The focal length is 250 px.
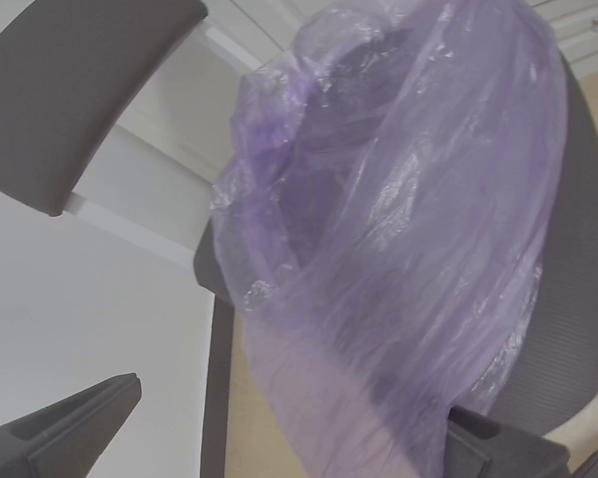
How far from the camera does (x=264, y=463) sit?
1.754ft

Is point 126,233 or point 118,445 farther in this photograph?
point 118,445

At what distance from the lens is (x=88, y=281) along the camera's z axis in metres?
0.50

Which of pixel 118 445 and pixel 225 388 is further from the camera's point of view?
pixel 225 388

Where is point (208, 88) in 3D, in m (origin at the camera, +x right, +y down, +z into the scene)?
(-0.182, -0.325, 0.477)

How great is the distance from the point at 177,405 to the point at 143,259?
0.44 meters

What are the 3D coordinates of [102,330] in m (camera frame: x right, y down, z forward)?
(-0.484, 0.227, 0.490)

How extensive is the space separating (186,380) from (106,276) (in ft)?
1.24

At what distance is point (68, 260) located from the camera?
475 mm

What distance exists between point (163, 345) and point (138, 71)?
66.5cm

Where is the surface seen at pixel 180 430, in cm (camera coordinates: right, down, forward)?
(-30.9, 53.3, 53.9)

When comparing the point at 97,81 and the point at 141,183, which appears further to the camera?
the point at 141,183

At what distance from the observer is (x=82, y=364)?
0.41 metres

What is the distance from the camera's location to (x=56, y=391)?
0.33 metres

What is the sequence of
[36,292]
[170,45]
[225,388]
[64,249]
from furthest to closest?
[225,388]
[64,249]
[36,292]
[170,45]

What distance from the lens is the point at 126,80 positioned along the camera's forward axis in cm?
23.8

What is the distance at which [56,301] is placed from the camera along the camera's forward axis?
0.42m

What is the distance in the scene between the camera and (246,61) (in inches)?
14.62

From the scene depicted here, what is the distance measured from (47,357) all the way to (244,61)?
0.73 m

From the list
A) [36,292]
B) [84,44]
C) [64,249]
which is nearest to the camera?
[84,44]

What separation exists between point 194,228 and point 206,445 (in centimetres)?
72.3

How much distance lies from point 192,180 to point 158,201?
0.20m

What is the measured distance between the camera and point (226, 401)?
69.5cm
